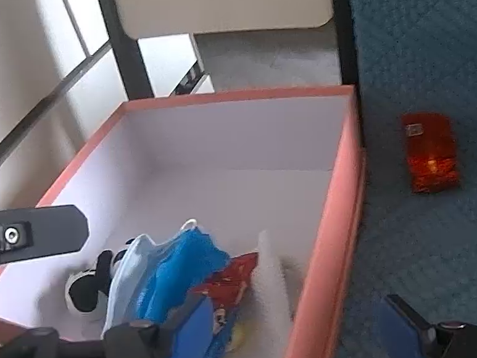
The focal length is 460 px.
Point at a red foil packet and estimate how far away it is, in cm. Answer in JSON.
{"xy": [430, 142], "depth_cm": 47.2}
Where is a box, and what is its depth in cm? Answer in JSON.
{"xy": [276, 159], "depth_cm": 56.2}
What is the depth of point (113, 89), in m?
0.779
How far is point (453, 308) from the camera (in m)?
0.385
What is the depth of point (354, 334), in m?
0.386
